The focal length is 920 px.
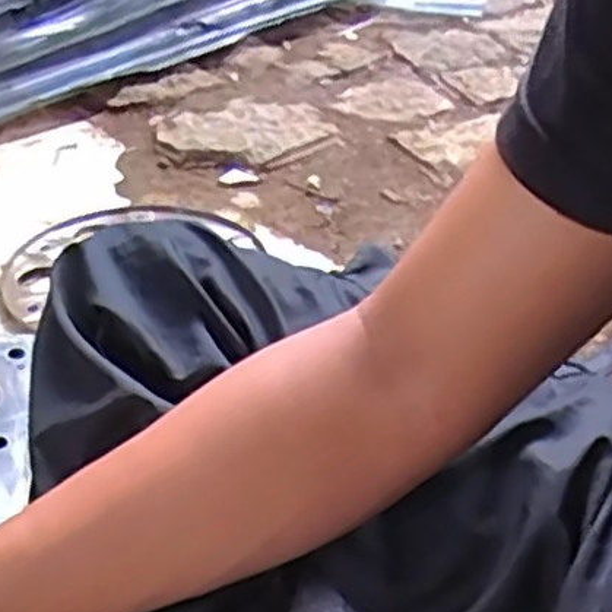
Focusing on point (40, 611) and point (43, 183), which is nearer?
point (40, 611)

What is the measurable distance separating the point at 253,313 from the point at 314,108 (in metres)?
0.818

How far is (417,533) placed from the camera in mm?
460

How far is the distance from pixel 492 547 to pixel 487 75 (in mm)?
1058

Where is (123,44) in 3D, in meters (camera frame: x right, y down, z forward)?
(-0.279, -0.392, 1.430)

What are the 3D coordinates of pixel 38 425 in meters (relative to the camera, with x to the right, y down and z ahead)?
(-0.143, 0.064, 0.478)

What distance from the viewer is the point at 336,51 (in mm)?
1453

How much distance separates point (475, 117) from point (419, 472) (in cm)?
94.3

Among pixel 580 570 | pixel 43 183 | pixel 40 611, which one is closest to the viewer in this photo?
pixel 40 611

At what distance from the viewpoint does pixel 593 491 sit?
0.458 metres

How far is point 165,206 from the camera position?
1.068 meters

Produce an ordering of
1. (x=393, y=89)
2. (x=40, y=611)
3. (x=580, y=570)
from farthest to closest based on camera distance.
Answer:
(x=393, y=89) → (x=580, y=570) → (x=40, y=611)

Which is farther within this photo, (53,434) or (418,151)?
(418,151)

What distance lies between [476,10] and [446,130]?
1.464 feet

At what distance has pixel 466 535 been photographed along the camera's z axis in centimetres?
45.7

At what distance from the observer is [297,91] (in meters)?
1.364

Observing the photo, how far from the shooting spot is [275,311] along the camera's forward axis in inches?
20.24

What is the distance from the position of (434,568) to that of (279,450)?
0.402ft

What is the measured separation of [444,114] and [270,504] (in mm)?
969

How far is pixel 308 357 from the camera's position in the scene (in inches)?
15.91

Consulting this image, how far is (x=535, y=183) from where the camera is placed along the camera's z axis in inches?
13.77

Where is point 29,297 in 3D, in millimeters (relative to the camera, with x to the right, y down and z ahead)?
(-277, -8, 909)

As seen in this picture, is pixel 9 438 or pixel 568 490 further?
pixel 9 438
